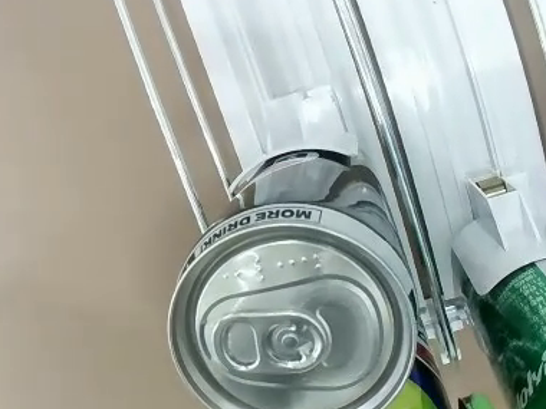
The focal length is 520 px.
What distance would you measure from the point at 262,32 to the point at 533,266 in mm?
149

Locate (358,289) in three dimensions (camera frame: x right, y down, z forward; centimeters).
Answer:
(1.7, 1.7, 10.3)

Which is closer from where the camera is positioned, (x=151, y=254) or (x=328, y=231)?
(x=328, y=231)

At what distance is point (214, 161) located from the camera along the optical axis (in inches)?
9.90

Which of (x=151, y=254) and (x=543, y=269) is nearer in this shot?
(x=543, y=269)

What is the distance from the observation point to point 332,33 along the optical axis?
0.727 feet

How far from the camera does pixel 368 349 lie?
0.106 metres

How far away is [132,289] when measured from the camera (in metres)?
0.276

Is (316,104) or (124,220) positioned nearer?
(316,104)

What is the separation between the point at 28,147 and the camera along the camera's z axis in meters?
0.263

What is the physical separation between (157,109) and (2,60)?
0.097 m

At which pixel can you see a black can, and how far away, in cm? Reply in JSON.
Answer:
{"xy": [290, 335], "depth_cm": 10.7}

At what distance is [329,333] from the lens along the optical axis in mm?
106

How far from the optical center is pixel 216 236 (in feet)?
0.352

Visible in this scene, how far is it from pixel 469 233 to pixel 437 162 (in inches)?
1.38

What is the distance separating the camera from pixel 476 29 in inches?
8.32

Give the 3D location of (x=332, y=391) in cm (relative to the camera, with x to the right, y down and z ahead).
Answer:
(1.3, 4.0, 10.7)

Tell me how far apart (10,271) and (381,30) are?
244 mm
